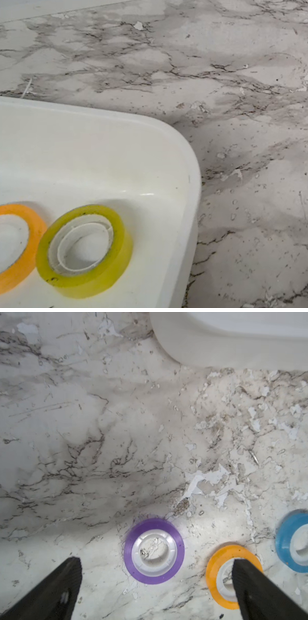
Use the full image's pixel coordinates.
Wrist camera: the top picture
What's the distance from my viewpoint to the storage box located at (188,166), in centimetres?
Depth: 20.6 centimetres.
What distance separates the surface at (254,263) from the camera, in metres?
Looks like 0.230 metres.
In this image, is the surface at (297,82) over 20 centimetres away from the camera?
yes
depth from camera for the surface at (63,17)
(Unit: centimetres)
Approximately 41.5 centimetres.
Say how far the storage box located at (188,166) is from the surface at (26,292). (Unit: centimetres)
I get 12.3 centimetres.
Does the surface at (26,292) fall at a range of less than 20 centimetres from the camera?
no
